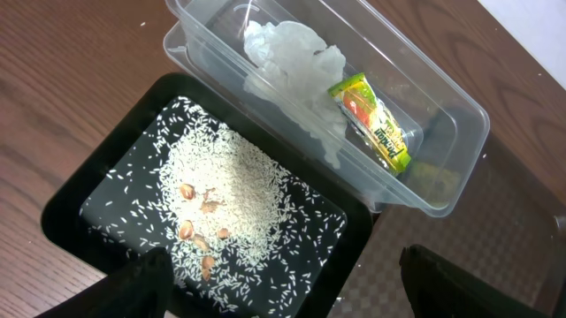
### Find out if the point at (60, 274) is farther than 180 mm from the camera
Yes

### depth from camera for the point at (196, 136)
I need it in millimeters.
313 mm

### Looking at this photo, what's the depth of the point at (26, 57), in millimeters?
282 mm

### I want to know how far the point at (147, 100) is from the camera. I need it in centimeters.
28.6 cm

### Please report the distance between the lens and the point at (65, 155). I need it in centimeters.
27.9 cm

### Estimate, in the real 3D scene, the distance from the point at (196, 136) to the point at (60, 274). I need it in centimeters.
18.0 cm

